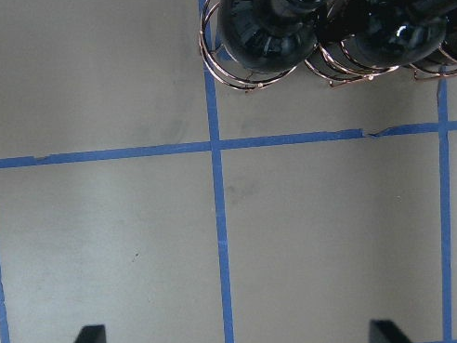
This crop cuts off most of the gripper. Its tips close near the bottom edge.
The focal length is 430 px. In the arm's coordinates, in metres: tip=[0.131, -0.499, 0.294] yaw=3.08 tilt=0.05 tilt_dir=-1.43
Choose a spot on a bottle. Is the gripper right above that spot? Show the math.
Bottle: pixel (267, 15)
Spot straight below the gripper: (218, 216)
Error right in the image ≈ 0.024 m
Error up in the image ≈ 0.142 m
Image right, in the arm's axes = (cos(yaw), sin(yaw)) = (cos(3.08), sin(3.08)) = (-0.998, 0.062)
Image up, in the arm's axes = (-sin(yaw), cos(yaw)) = (-0.062, -0.998)
Move = error right · image right + error up · image up = 0.024 · (-0.998, 0.062) + 0.142 · (-0.062, -0.998) = (-0.033, -0.140) m
Target = tip + move = (0.131, -0.499) + (-0.033, -0.140) = (0.098, -0.639) m
Length of the move = √((-0.033)² + (-0.140)²) = 0.144 m
Lined up (within 0.02 m)? 0.144 ≥ 0.02, so no
